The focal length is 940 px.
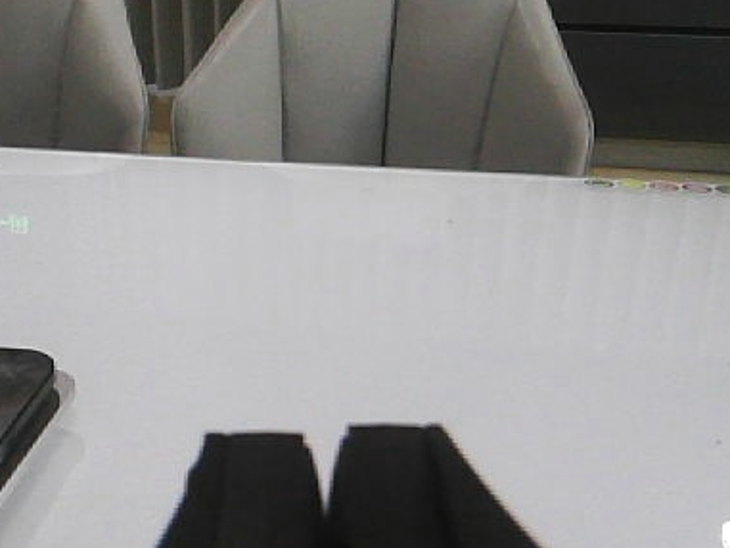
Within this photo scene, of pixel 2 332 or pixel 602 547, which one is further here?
pixel 2 332

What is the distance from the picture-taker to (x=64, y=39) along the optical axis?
1.13 metres

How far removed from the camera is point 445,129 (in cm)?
114.0

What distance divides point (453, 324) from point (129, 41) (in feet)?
2.27

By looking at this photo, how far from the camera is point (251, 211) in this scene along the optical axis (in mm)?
763

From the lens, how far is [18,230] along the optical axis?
0.71m

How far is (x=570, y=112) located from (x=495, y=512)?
967mm

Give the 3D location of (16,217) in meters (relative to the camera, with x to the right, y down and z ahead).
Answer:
(-0.277, -0.045, 0.734)

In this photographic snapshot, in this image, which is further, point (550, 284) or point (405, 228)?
point (405, 228)

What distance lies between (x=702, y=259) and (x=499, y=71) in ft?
1.50

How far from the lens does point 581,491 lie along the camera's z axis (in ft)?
1.47

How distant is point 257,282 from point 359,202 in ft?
0.60

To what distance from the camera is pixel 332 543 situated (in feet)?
0.33

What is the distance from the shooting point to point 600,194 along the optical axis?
0.83 metres

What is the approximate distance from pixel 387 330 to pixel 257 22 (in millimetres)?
653

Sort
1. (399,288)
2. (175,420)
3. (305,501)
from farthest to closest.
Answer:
(399,288) > (175,420) > (305,501)

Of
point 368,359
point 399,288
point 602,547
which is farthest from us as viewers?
point 399,288

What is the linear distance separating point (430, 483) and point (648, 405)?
43.7cm

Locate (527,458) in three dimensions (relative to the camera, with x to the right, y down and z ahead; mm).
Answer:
(79, 90, 469)

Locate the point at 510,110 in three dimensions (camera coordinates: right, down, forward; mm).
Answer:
(165, -187, 1082)

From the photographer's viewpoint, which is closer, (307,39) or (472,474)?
(472,474)

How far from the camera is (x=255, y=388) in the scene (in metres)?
0.52

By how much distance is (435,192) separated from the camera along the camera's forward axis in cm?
82.3
